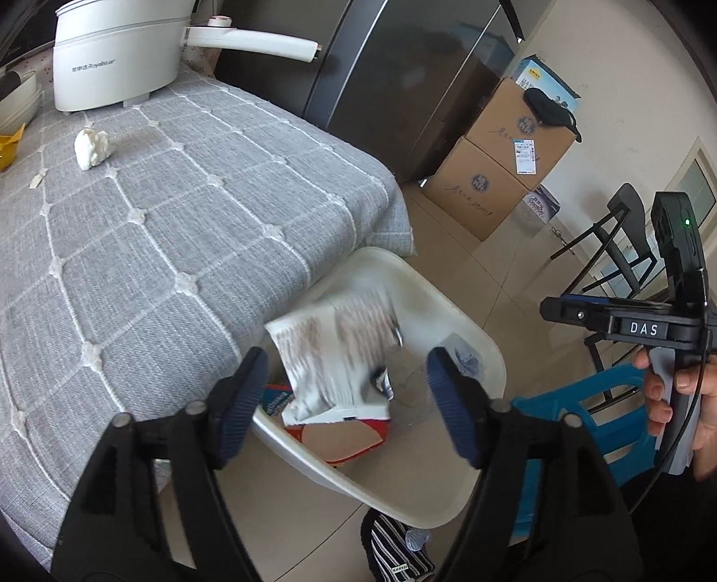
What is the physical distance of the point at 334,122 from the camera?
43.8cm

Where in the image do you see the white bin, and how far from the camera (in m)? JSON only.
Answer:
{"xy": [448, 309], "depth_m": 0.287}

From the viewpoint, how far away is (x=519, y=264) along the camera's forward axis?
106.6cm

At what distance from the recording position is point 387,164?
2.387 ft

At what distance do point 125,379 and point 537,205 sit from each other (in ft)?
7.740

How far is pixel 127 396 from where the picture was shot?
0.090 metres

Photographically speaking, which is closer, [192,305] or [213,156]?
[192,305]

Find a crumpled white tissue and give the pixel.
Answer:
(91, 147)

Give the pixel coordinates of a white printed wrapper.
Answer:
(332, 354)

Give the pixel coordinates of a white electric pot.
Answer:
(117, 58)

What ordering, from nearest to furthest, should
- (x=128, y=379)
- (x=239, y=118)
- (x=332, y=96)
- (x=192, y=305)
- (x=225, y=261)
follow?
(x=128, y=379), (x=192, y=305), (x=225, y=261), (x=239, y=118), (x=332, y=96)

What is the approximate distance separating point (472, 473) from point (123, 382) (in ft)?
0.859

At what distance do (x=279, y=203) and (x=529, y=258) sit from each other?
138.0 cm

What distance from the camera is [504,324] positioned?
29.97 inches

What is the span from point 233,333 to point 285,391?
0.175m

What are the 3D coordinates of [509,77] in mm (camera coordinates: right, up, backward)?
(633, 803, -701)

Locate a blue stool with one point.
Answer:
(614,434)

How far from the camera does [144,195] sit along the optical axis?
156mm

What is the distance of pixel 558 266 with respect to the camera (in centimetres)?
136.9

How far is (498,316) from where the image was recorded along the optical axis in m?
0.770

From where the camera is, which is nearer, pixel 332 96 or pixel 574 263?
pixel 332 96

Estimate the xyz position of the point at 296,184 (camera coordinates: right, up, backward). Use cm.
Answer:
(-4.2, 8.4, -22.1)
